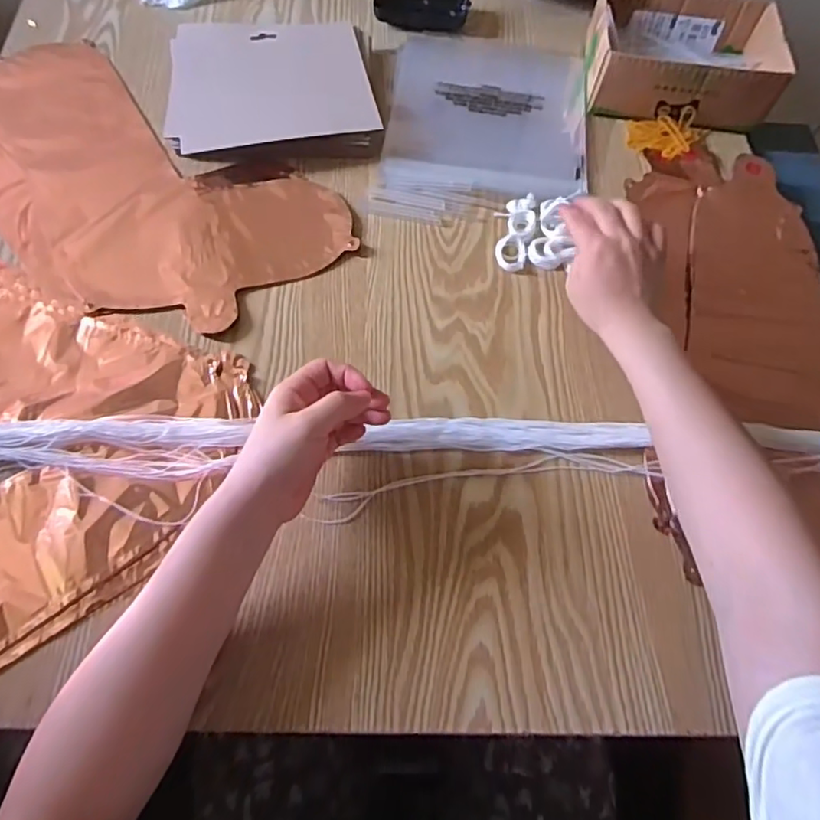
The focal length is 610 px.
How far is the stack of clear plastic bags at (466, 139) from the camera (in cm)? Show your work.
Edges: (385, 129), (585, 129)
Actual span ≈ 21.2 cm
Span in the image = 585 - 385 = 200 px
Distance = focal length · actual span / span in the image = 610 · 21.2 / 200 = 64.7 cm
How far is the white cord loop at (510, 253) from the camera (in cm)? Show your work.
Edges: (510, 234), (510, 273)
Actual span ≈ 3.6 cm
Span in the image = 273 - 234 = 39 px
Distance = focal length · actual span / span in the image = 610 · 3.6 / 39 = 56.3 cm
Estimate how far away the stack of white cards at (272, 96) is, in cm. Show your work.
Edges: (163, 125), (383, 124)
Actual span ≈ 22.0 cm
Span in the image = √((383 - 163)² + (125 - 124)²) = 220 px
Distance = focal length · actual span / span in the image = 610 · 22.0 / 220 = 61.0 cm
